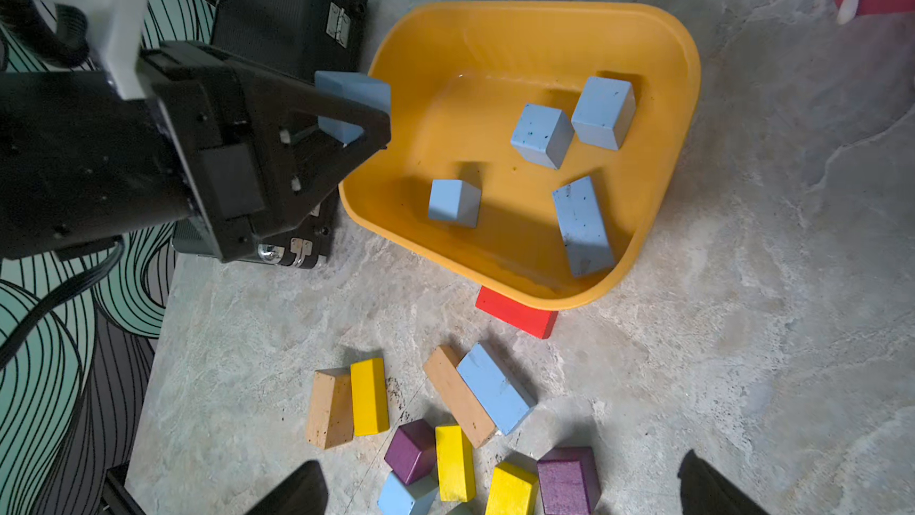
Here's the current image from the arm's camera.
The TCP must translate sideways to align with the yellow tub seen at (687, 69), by 97 millimetres right.
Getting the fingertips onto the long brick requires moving 58 millimetres right, 8 millimetres up and 167 millimetres forward.
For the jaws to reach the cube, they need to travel 32 millimetres right, 59 millimetres up and 198 millimetres forward.
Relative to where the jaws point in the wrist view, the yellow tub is 94 millimetres up.
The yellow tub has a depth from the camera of 185 millimetres.
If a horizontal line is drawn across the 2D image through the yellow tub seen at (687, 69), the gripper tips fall below it.
